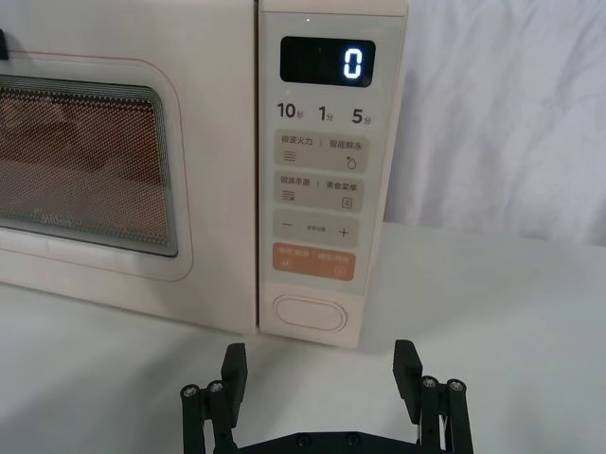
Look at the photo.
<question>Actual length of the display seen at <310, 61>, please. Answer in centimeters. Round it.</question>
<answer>I make the display seen at <310, 61> about 5 cm.</answer>
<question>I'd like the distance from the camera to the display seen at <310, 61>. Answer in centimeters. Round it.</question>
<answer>It's about 21 cm away.</answer>
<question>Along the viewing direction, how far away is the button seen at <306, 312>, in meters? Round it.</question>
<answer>I'd say 0.28 m.</answer>
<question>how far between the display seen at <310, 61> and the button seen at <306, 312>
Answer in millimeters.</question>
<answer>I get 175 mm.</answer>
